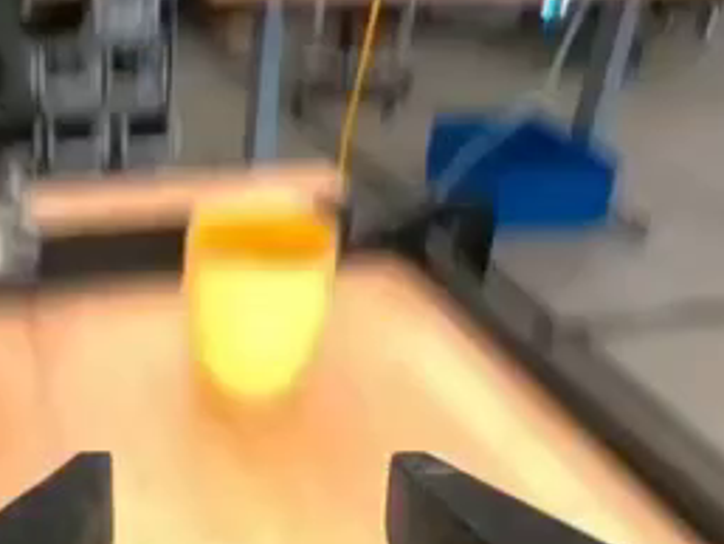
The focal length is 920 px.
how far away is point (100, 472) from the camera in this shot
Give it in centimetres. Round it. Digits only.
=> 10
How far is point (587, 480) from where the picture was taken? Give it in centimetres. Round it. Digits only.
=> 53
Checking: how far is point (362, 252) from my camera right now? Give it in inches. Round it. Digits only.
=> 29
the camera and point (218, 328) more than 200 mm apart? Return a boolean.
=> true
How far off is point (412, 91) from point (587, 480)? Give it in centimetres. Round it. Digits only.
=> 359
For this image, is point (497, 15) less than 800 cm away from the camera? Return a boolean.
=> true
